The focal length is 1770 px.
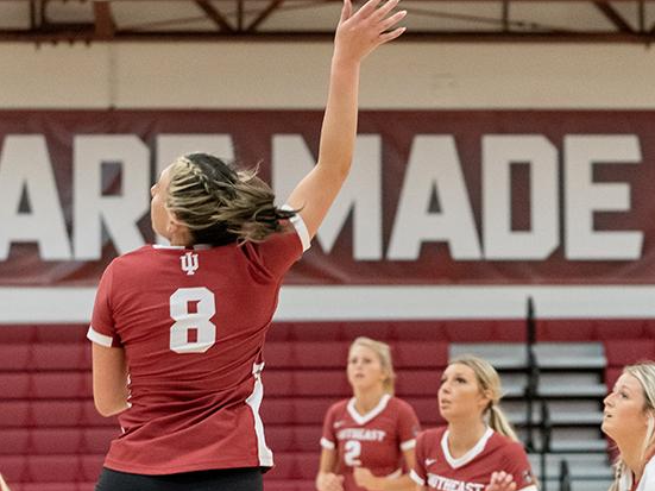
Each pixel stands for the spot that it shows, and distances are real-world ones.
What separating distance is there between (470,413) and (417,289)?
11208 mm

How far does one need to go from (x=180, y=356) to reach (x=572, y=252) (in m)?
15.6

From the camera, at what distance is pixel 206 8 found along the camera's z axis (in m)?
19.1

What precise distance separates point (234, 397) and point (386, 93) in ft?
51.0

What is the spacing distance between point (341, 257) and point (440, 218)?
116 cm

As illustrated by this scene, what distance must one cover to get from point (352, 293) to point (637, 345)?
10.2 feet

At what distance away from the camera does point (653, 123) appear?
1945cm

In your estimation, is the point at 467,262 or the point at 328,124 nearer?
the point at 328,124

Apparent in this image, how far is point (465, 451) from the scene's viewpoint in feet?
26.4

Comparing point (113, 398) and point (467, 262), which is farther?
point (467, 262)

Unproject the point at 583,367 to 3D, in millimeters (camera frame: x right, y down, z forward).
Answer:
(2709, 1296, 18864)

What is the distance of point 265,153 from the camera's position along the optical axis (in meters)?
19.1

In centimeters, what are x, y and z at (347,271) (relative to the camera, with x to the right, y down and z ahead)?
(22, 28, 1910)

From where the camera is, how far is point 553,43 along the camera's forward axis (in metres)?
19.6

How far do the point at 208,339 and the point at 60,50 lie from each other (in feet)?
51.8

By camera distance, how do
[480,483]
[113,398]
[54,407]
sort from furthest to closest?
[54,407], [480,483], [113,398]

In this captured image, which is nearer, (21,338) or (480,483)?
(480,483)

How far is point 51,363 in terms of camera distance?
1857cm

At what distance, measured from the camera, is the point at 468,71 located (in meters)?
19.5

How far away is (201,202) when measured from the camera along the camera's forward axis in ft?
13.0

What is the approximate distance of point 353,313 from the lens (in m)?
19.3

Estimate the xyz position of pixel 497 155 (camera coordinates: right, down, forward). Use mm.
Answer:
(1856, -988, 19322)

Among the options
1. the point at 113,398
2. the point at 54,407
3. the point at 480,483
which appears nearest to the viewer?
the point at 113,398
